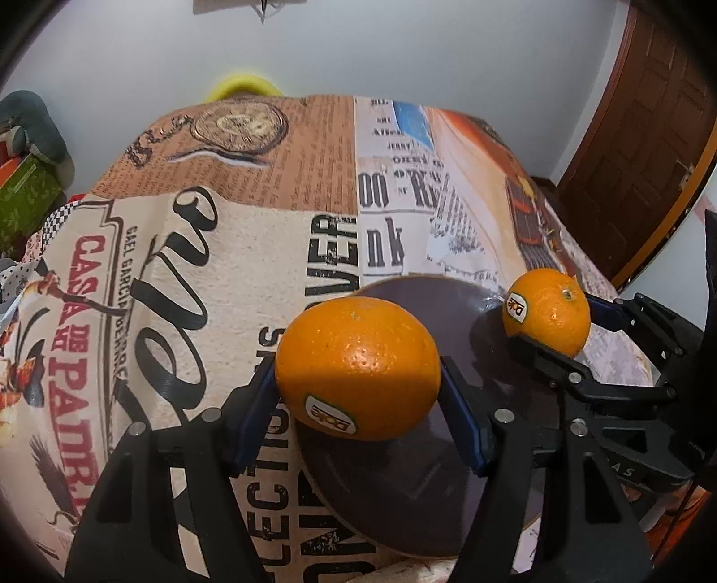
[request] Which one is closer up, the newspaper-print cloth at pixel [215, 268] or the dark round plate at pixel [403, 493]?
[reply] the dark round plate
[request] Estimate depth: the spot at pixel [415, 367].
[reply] 9.0cm
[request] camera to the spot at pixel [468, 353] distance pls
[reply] 17.9cm
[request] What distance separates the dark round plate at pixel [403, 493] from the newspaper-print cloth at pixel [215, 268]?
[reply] 19.8cm
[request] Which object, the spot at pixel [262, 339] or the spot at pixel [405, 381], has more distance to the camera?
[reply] the spot at pixel [262, 339]
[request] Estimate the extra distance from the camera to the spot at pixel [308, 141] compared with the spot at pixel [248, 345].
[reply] 13.4cm
